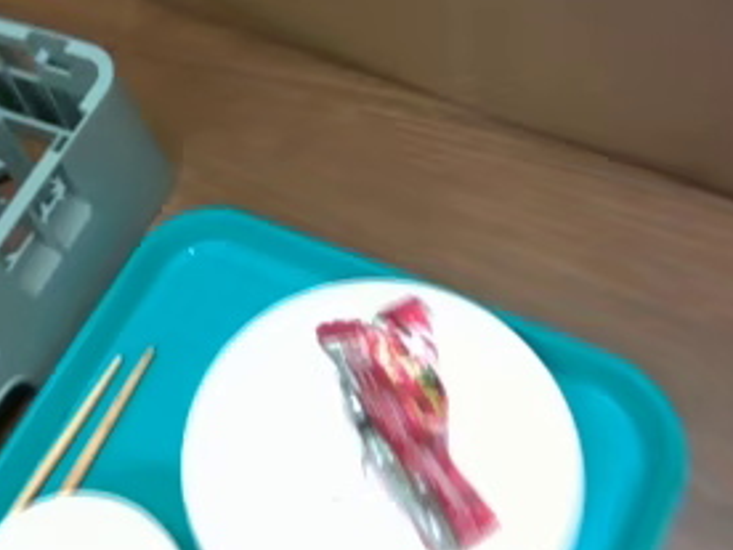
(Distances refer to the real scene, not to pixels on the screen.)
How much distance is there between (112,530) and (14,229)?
0.156 m

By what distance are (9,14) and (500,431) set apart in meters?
0.476

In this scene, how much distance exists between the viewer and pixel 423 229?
504mm

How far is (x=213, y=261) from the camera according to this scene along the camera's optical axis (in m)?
0.501

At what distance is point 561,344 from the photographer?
45.3 cm

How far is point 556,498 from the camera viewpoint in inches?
16.18

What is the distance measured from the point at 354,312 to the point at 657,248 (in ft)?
0.522

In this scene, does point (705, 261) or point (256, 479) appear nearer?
point (256, 479)

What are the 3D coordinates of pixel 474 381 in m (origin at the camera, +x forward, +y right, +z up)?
(0.444, 0.050, -0.052)

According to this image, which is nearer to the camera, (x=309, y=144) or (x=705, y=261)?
(x=705, y=261)

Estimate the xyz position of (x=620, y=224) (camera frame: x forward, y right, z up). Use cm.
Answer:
(49.7, 13.0, 2.6)

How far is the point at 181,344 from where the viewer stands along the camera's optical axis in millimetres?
476

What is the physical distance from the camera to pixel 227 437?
434 mm

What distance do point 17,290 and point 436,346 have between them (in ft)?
0.707

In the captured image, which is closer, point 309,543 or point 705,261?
point 309,543

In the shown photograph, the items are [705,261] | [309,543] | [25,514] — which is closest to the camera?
[25,514]

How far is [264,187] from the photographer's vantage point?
527mm

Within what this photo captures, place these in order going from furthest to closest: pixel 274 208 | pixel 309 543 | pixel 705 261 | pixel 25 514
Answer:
pixel 274 208, pixel 705 261, pixel 309 543, pixel 25 514

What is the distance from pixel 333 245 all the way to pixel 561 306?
122 millimetres

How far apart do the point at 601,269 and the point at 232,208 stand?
201 millimetres

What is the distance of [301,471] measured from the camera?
0.433 metres

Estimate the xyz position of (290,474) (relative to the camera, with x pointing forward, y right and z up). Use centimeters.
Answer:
(43.2, -3.9, -10.0)

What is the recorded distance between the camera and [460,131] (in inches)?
21.10
